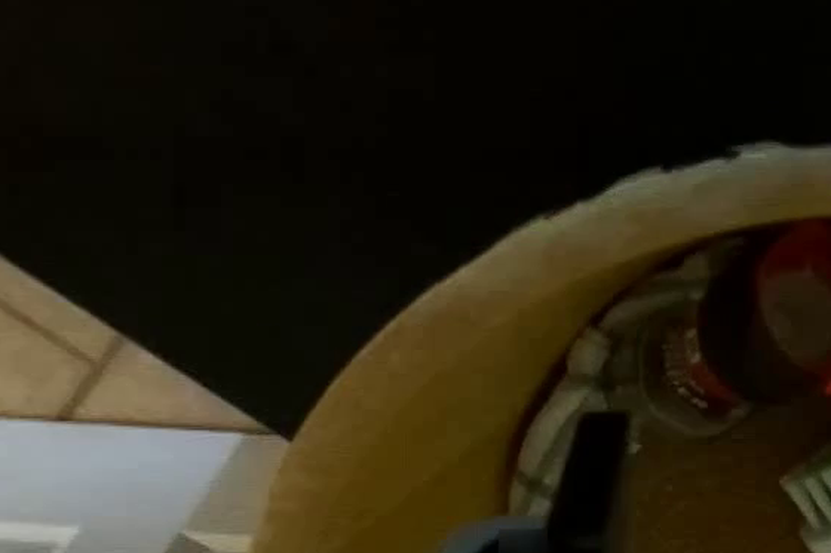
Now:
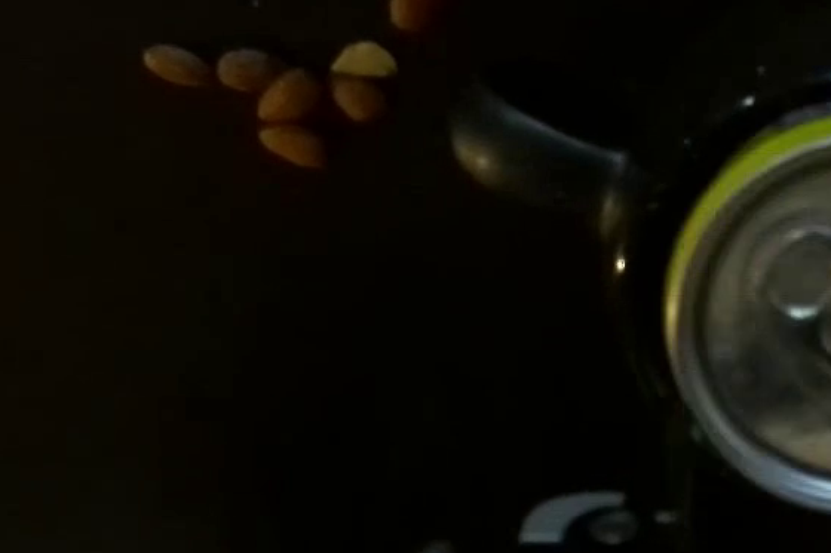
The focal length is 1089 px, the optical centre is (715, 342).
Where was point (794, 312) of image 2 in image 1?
moved
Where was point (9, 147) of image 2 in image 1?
out of view
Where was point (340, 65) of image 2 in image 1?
out of view
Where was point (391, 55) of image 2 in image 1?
out of view
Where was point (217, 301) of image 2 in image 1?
out of view
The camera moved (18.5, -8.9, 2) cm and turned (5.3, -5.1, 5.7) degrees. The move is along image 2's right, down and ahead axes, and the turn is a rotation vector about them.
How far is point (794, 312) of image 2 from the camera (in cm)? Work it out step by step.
In image 1: it moved, so can't triangulate
Depth by eye ~ 19.8 cm
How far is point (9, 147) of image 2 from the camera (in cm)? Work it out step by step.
In image 1: out of view, so can't triangulate
Depth by eye ~ 30.4 cm
